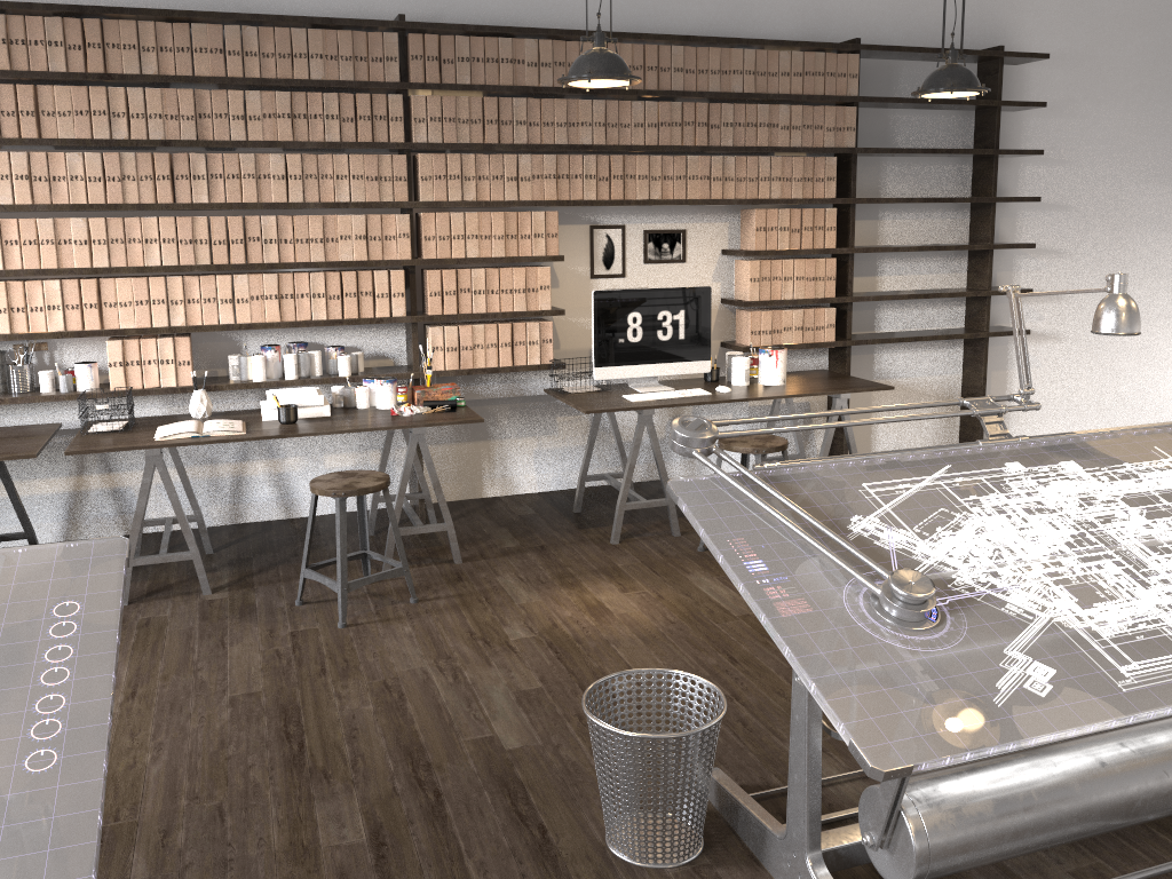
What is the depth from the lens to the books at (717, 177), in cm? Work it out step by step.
Opposite edges: (717, 155), (716, 199)
Real span across the view ≈ 23.7 cm
Span in pixels = √((717 − 716)² + (199 − 155)²) = 44 px
Focal length ≈ 1010 px
Depth = focal length × real span / span in pixels = 1010 × 23.7 / 44 = 544.0 cm
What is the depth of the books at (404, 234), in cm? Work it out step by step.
Opposite edges: (402, 214), (404, 259)
Real span across the view ≈ 22.1 cm
Span in pixels = √((404 − 402)² + (259 − 214)²) = 45 px
Depth = focal length × real span / span in pixels = 1010 × 22.1 / 45 = 496.0 cm
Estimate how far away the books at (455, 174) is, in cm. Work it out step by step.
Opposite edges: (453, 153), (455, 201)
Real span across the view ≈ 23.4 cm
Span in pixels = √((455 − 453)² + (201 − 153)²) = 48 px
Depth = focal length × real span / span in pixels = 1010 × 23.4 / 48 = 492.4 cm
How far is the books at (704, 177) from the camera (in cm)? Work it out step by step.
Opposite edges: (704, 155), (704, 199)
Real span across the view ≈ 23.4 cm
Span in pixels = 199 − 155 = 44 px
Depth = focal length × real span / span in pixels = 1010 × 23.4 / 44 = 537.1 cm
